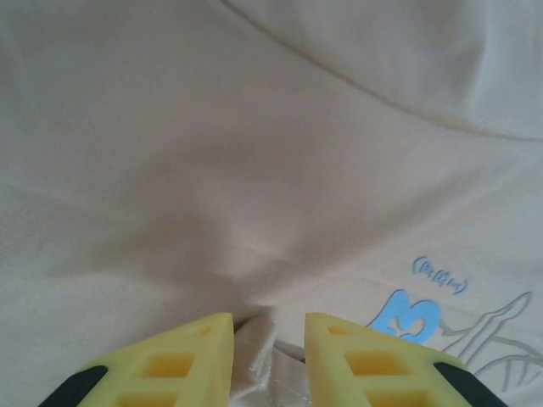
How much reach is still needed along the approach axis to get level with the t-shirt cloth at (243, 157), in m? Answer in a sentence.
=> Moving straight along its axis, the tool tip reaches the level of the t-shirt cloth at (243, 157) after 0.024 m.
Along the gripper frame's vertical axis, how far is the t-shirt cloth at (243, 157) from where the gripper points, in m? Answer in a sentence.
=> For the arm to point straight at the t-shirt cloth at (243, 157), its up/down shift in gripper coordinates is 0.043 m up.
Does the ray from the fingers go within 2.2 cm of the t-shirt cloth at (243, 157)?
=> No
